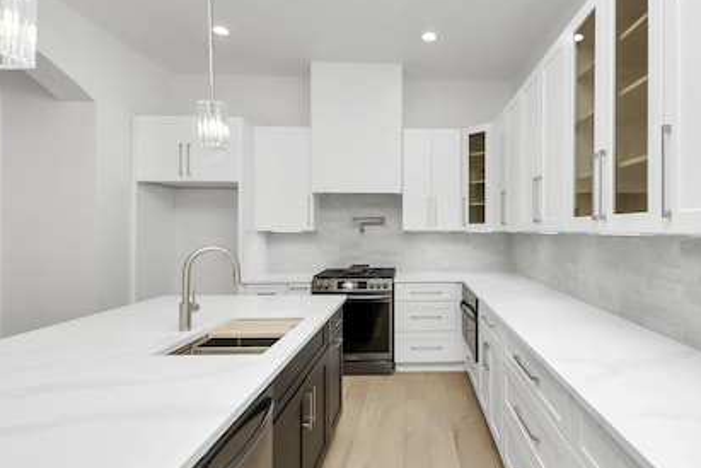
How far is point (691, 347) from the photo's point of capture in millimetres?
1377

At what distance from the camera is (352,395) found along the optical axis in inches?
135

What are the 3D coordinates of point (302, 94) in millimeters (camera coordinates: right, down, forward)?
(-440, -1447, 4447)

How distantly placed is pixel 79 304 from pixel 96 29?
213 cm

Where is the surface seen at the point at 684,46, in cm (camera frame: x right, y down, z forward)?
(88, -49, 95)

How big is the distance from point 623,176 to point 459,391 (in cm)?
249

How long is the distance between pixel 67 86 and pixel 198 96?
1270 mm

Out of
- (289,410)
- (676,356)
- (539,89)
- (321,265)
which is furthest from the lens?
(321,265)

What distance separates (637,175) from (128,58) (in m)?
4.13

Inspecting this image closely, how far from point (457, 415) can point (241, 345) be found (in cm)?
169

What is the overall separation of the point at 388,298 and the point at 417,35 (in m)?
2.23

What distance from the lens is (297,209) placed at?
4129 millimetres

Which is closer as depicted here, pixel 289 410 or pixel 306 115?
pixel 289 410

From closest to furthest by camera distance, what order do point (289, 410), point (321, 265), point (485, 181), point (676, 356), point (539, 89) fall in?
point (676, 356) → point (289, 410) → point (539, 89) → point (485, 181) → point (321, 265)

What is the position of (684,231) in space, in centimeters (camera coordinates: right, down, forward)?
(91, -1, 99)

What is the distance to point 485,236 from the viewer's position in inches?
166

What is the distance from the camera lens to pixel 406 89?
14.2 feet

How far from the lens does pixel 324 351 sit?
2308 mm

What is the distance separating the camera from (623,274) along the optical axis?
1.88 m

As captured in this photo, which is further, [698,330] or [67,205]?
[67,205]

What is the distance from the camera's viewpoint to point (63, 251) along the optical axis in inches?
146

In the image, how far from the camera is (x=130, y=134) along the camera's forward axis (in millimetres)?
4017

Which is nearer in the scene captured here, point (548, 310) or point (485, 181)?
point (548, 310)
